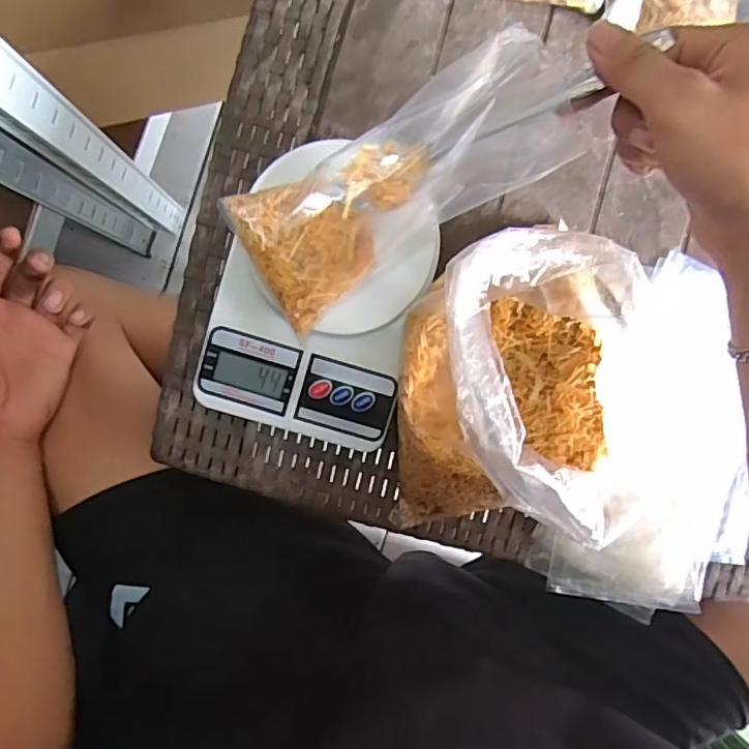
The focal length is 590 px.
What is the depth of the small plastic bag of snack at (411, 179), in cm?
31.9
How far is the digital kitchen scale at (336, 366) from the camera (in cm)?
37.7
